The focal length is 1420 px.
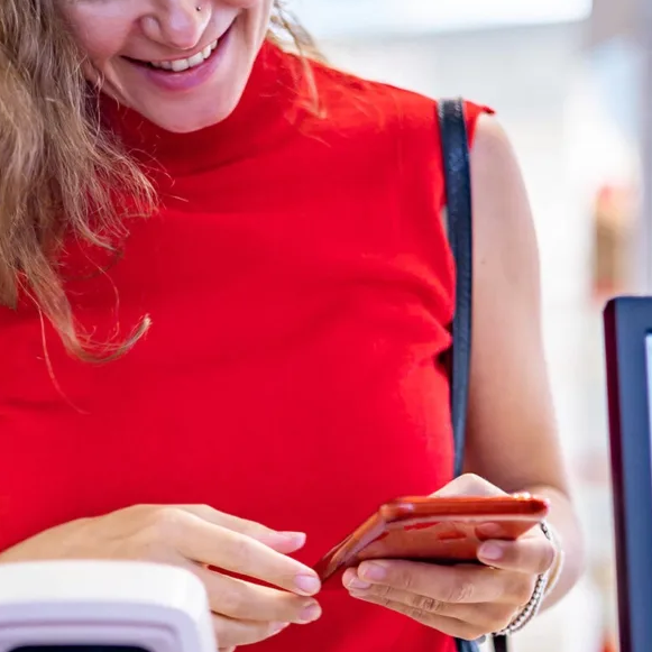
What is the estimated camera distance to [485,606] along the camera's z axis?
934 millimetres

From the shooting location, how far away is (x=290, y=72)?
1.29 metres

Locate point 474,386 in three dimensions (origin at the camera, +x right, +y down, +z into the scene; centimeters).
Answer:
(13, 5, 123)

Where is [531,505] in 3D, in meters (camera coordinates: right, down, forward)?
(0.09, 0.08, 0.66)

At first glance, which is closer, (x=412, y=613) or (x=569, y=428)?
(x=412, y=613)

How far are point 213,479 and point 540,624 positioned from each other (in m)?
3.84

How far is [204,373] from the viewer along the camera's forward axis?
1145 mm

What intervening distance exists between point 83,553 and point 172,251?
365 millimetres

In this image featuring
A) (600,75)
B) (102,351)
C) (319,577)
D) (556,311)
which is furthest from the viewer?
(556,311)

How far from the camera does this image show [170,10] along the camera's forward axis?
104 centimetres

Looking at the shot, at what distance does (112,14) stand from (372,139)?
279 mm

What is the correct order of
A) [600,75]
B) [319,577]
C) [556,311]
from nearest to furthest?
[319,577] → [600,75] → [556,311]

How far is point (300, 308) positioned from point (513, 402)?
0.20 meters

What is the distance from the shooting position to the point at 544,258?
504cm

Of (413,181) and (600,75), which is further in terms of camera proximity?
(600,75)

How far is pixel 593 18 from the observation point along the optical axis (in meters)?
3.78

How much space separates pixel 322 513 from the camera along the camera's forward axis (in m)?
1.13

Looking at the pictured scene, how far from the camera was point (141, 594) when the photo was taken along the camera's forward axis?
57 centimetres

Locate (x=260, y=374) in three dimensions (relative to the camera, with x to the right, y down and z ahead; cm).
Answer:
(-5, 4, 115)

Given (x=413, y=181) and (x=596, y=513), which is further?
(x=596, y=513)

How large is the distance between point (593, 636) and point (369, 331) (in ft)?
9.60

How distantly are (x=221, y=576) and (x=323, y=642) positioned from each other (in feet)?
0.96

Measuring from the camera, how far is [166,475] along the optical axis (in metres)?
1.12
